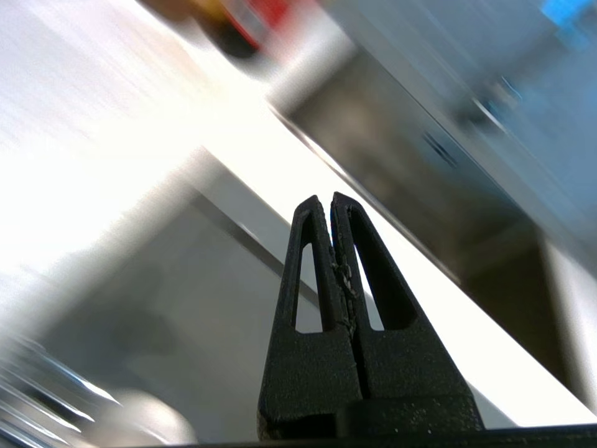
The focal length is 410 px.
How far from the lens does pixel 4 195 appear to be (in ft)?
0.557

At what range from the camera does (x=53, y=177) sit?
0.186 metres

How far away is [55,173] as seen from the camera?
0.614ft

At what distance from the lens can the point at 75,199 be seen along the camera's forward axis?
0.190 meters

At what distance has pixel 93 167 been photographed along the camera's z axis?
201 millimetres

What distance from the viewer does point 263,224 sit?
27.8 cm
